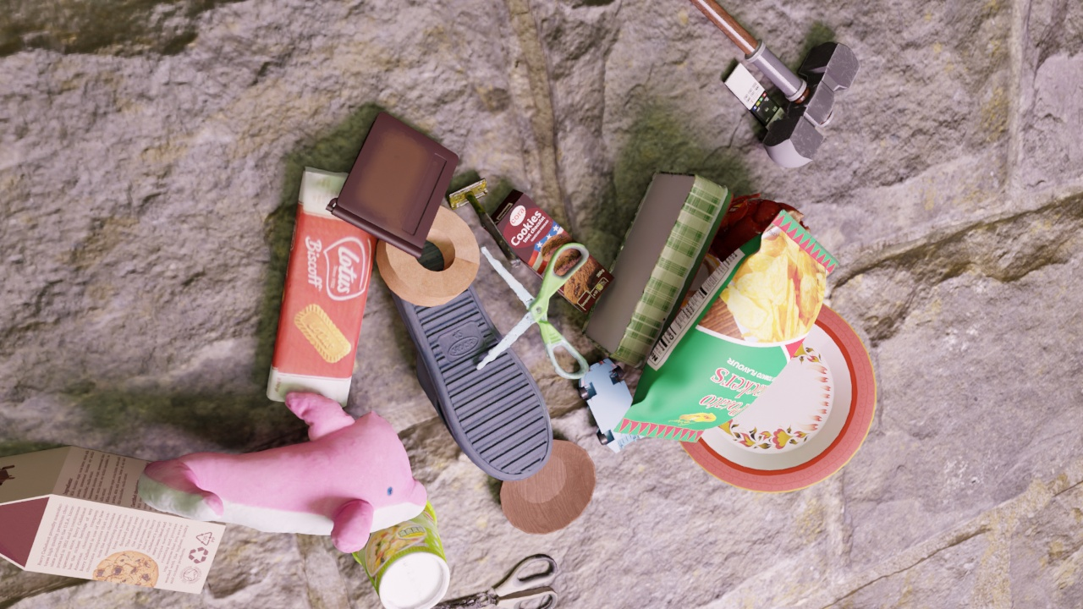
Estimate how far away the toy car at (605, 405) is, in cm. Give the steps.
Opposite edges: (593, 364), (626, 445)
Actual size ≈ 10.1 cm
Size in pixels = sqrt((626 - 593)^2 + (445 - 364)^2) = 87 px
Focal length ≈ 780 px
Depth = focal length * actual size / size in pixels = 780 * 10.1 / 87 = 90.6 cm
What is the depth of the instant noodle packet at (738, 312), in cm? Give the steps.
Opposite edges: (794, 218), (614, 430)
Actual size ≈ 28.0 cm
Size in pixels = sqrt((794 - 614)^2 + (430 - 218)^2) = 278 px
Depth = focal length * actual size / size in pixels = 780 * 28.0 / 278 = 78.6 cm
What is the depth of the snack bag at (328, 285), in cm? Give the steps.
Opposite edges: (344, 173), (309, 392)
Actual size ≈ 21.0 cm
Size in pixels = sqrt((344 - 309)^2 + (392 - 173)^2) = 222 px
Depth = focal length * actual size / size in pixels = 780 * 21.0 / 222 = 73.8 cm
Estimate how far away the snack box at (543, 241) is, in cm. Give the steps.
Opposite edges: (498, 206), (599, 297)
Actual size ≈ 14.3 cm
Size in pixels = sqrt((599 - 498)^2 + (297 - 206)^2) = 136 px
Depth = focal length * actual size / size in pixels = 780 * 14.3 / 136 = 82.0 cm
